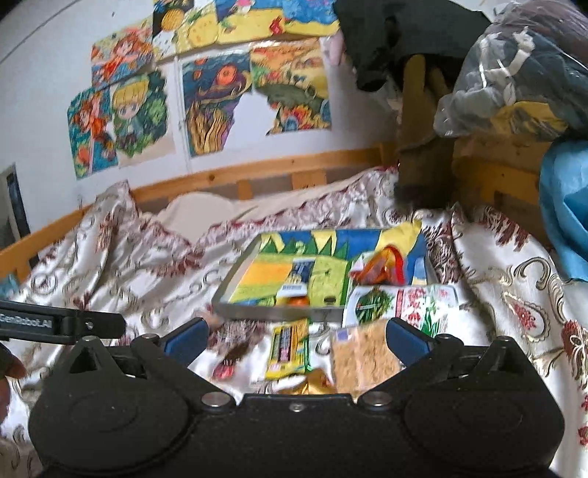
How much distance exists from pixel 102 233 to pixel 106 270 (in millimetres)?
117

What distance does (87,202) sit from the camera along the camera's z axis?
2.959ft

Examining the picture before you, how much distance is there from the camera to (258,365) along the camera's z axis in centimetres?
33.0

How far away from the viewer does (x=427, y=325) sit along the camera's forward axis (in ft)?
1.026

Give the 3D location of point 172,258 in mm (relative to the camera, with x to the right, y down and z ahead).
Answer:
(-336, 13, 686)

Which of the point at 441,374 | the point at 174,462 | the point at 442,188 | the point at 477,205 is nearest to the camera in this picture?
the point at 174,462

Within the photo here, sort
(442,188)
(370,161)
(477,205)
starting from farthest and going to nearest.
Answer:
(370,161) → (442,188) → (477,205)

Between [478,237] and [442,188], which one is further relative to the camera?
[442,188]

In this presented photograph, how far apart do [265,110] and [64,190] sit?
37.23 inches

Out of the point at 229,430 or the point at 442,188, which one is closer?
the point at 229,430

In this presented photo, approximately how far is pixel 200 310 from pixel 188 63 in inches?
34.48

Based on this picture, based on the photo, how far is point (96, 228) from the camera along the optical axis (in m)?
0.612

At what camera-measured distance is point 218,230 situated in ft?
2.466

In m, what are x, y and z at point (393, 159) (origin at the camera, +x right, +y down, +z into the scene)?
(0.333, -0.325, 0.873)

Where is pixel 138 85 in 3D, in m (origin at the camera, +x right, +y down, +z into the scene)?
(-0.600, -0.634, 0.765)

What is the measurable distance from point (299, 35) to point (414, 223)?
793mm

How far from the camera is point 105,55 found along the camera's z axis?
2.232 feet

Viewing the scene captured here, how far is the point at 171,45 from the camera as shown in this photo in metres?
0.715

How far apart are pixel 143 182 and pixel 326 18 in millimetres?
930

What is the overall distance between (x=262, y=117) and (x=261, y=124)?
0.089ft

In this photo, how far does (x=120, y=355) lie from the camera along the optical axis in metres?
0.074

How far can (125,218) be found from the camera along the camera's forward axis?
29.23 inches

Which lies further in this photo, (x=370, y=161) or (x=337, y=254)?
(x=370, y=161)
